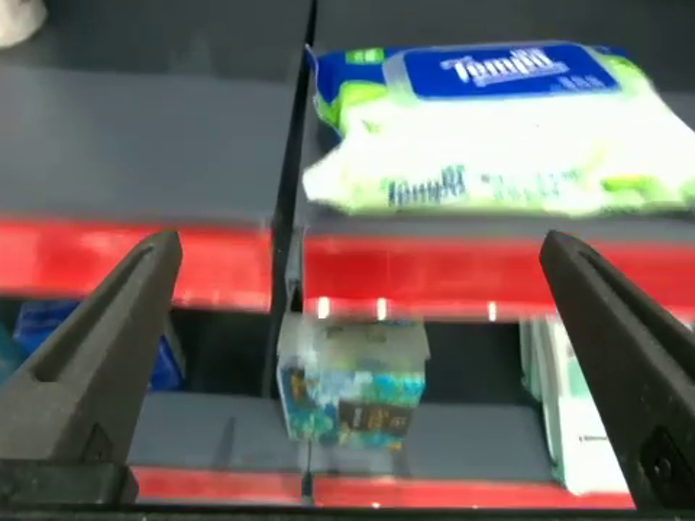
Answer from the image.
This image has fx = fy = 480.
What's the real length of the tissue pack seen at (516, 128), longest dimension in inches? 6.7 inches
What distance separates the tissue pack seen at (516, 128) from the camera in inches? 8.7 inches
